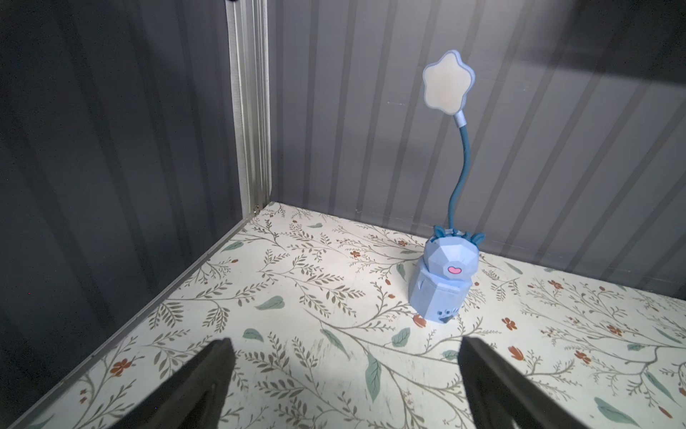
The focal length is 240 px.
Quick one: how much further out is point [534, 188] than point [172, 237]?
About 0.090 m further away.
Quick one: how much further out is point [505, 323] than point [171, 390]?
About 0.223 m further away.
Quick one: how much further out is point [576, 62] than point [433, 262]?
About 0.052 m further away.
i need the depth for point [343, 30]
The camera is 0.346 m from point [343, 30].
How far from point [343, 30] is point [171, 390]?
The distance is about 0.409 m.
